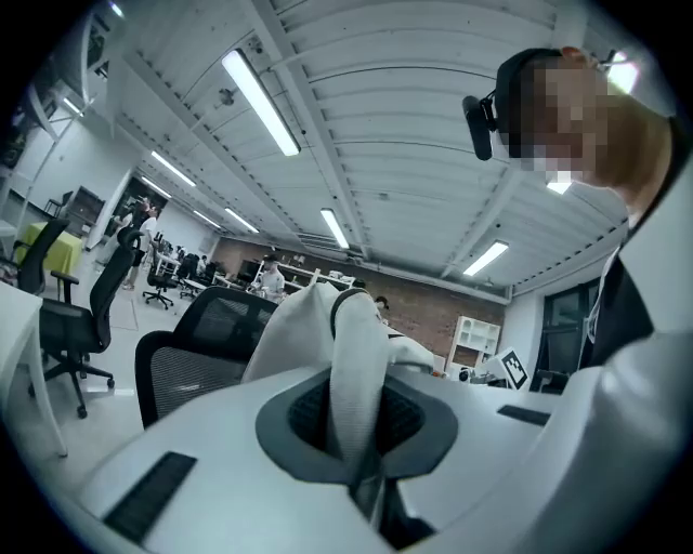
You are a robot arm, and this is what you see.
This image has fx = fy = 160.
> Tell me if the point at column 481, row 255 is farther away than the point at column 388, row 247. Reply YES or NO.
NO
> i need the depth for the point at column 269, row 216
about 4.16 metres
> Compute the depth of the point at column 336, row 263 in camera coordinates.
about 4.83 metres
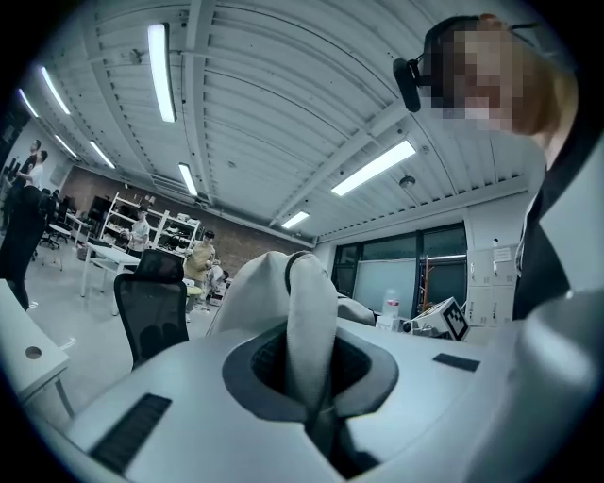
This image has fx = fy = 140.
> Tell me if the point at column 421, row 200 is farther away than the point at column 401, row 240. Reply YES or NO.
NO
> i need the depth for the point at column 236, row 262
about 4.46 metres
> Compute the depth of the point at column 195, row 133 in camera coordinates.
about 1.51 metres
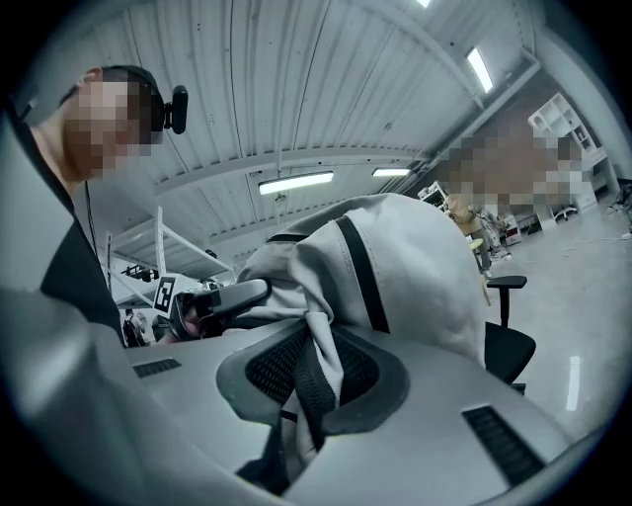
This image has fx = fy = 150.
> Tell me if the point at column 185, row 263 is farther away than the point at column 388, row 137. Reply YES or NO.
NO
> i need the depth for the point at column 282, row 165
about 1.97 metres
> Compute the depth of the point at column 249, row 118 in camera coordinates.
about 1.27 metres
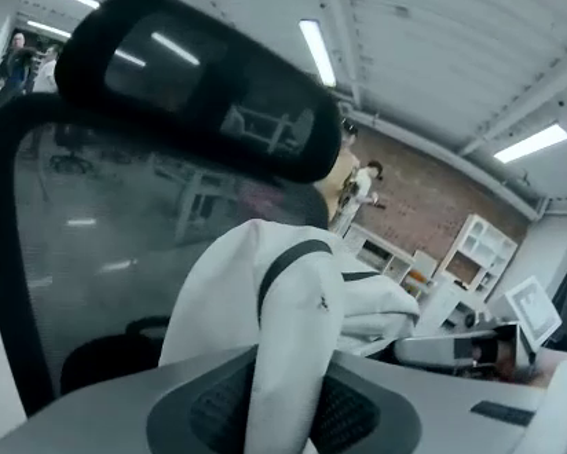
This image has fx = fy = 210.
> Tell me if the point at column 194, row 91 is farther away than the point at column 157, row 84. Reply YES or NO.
YES
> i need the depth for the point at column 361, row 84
about 2.86 metres
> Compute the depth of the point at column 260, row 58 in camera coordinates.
about 0.24 metres
